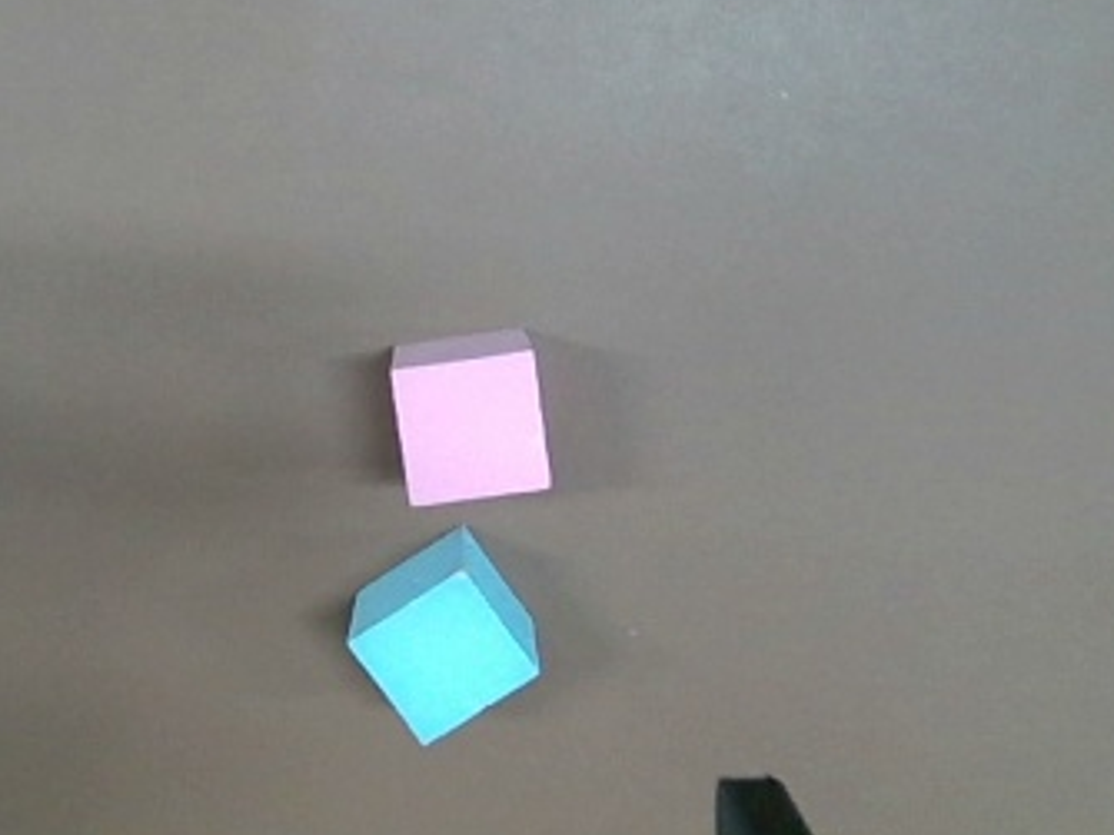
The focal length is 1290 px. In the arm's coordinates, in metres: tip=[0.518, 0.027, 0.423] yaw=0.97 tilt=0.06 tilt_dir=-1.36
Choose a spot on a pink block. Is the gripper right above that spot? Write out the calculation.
Pink block: pixel (467, 387)
Going straight down, the gripper lands at: (432, 305)
Gap right in the image ≈ 0.015 m
Gap up in the image ≈ -0.025 m
Image right, in the arm's axes = (cos(yaw), sin(yaw)) = (cos(0.97), sin(0.97)) = (0.565, 0.825)
Image up, in the arm's axes = (-sin(yaw), cos(yaw)) = (-0.825, 0.565)
Move = gap right * image right + gap up * image up = 0.015 * (0.565, 0.825) + (-0.025) * (-0.825, 0.565) = (0.029, -0.002) m
New position = tip + move = (0.518, 0.027) + (0.029, -0.002) = (0.547, 0.025) m
Length of the move = sqrt(0.029^2 + (-0.002)^2) = 0.029 m
Lined up (within 0.02 m)? 0.029 >= 0.02, so no
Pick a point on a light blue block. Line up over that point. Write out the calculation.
Light blue block: pixel (443, 637)
Going straight down, the gripper lands at: (432, 305)
Gap right in the image ≈ 0.004 m
Gap up in the image ≈ -0.135 m
Image right, in the arm's axes = (cos(yaw), sin(yaw)) = (cos(0.97), sin(0.97)) = (0.565, 0.825)
Image up, in the arm's axes = (-sin(yaw), cos(yaw)) = (-0.825, 0.565)
Move = gap right * image right + gap up * image up = 0.004 * (0.565, 0.825) + (-0.135) * (-0.825, 0.565) = (0.114, -0.073) m
New position = tip + move = (0.518, 0.027) + (0.114, -0.073) = (0.632, -0.046) m
Length of the move = sqrt(0.114^2 + (-0.073)^2) = 0.135 m
Lined up before the move (within 0.02 m)? 0.135 >= 0.02, so no
